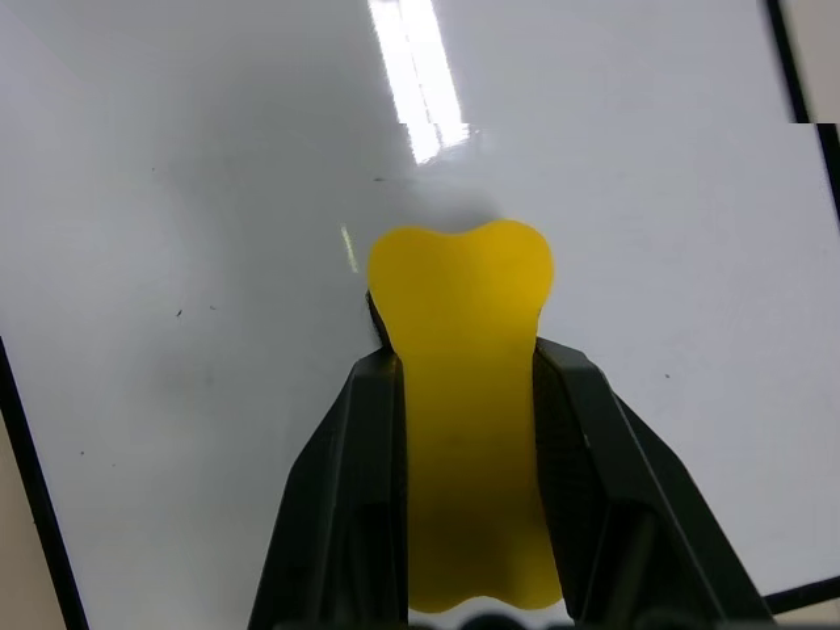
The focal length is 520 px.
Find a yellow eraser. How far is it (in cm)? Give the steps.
Location: (462, 395)
Edges: (459, 233), (468, 599)
Span in the image = sqrt((468 - 459)^2 + (599 - 233)^2) = 366 px
True span ≈ 6.1 cm
Distance from the camera = focal length * true span / span in the image = 520 * 6.1 / 366 = 8.7 cm
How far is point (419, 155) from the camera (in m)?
0.114
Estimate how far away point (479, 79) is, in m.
0.113
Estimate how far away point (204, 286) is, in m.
0.113
